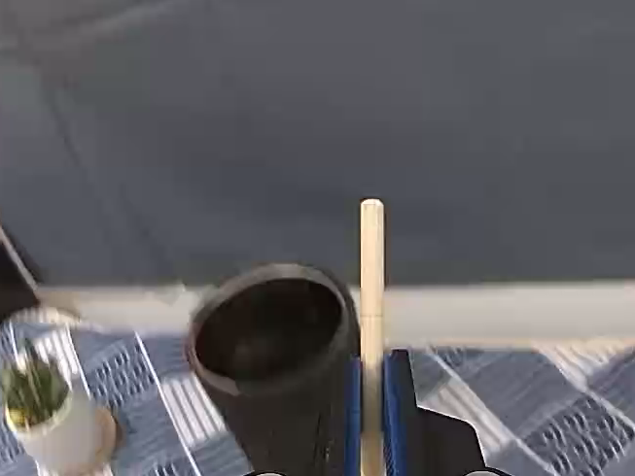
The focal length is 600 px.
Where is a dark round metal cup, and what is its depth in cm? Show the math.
Position in the image: (275, 337)
Endpoints: (245, 452), (291, 264)
Size in the image = sqrt((291 - 245)^2 + (452 - 264)^2) = 194 px
Actual size: about 12.4 cm
Depth = focal length * actual size / size in the image = 600 * 12.4 / 194 = 38.4 cm
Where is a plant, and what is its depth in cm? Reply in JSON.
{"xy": [32, 390], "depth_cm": 41.7}
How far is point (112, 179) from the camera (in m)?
0.545
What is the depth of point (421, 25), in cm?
39.7
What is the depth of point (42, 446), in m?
0.418
